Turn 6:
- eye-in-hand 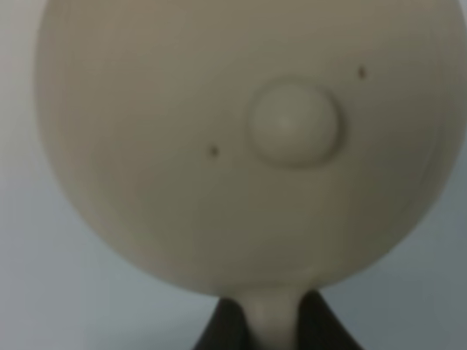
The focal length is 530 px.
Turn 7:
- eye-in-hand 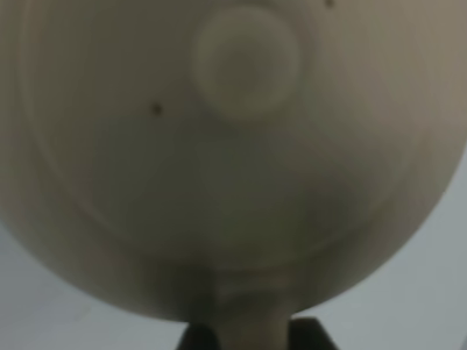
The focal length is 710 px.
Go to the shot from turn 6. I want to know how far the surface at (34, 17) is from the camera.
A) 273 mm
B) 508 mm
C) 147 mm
C)
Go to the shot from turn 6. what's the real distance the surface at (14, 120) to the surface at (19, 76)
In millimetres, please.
12 mm
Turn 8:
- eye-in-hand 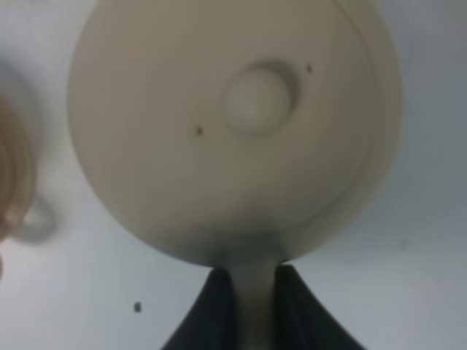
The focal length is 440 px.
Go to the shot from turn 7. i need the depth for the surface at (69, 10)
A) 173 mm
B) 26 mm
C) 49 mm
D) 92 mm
A)
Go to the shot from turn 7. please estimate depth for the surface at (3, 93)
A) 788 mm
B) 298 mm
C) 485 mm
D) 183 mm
D)
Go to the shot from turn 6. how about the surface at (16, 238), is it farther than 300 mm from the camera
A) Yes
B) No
B)
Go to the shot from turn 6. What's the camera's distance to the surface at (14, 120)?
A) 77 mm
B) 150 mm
B)
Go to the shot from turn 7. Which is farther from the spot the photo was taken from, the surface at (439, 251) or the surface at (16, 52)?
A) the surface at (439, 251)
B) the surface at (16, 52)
A)
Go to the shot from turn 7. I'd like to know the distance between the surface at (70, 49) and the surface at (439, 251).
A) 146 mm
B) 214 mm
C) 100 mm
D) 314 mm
D)
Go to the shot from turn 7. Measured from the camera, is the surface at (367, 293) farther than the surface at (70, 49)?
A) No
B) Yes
B)
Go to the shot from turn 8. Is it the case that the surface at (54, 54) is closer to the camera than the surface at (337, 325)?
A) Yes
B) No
B)
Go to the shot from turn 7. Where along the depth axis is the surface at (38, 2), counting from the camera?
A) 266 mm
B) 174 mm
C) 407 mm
B)
